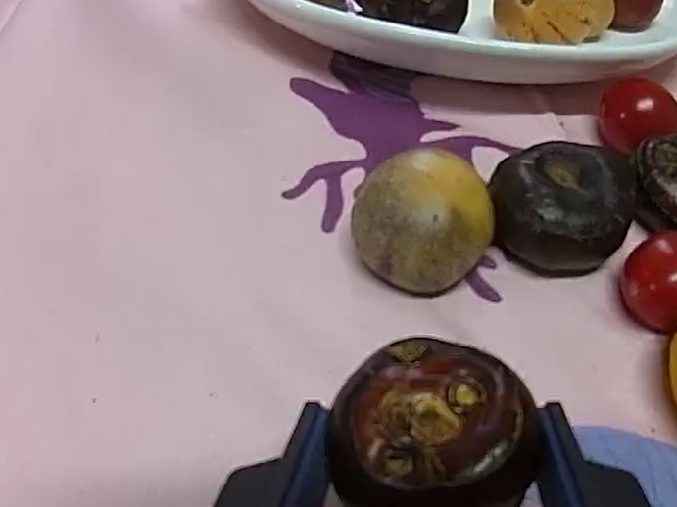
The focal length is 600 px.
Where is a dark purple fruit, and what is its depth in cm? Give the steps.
Pixel: (432, 429)
Edges: (329, 418), (536, 467)
Size in pixels = √((536 − 329)² + (467 − 418)²) = 213 px
Actual size ≈ 4.0 cm
Distance = focal length × actual size ÷ size in pixels = 600 × 4.0 ÷ 213 = 11.3 cm
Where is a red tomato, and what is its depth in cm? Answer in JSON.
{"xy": [672, 274], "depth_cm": 16.2}
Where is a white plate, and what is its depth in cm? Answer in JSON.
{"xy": [470, 54], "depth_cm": 19.7}
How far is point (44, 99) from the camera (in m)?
0.202
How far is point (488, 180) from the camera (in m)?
0.197
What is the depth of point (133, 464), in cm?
13.0
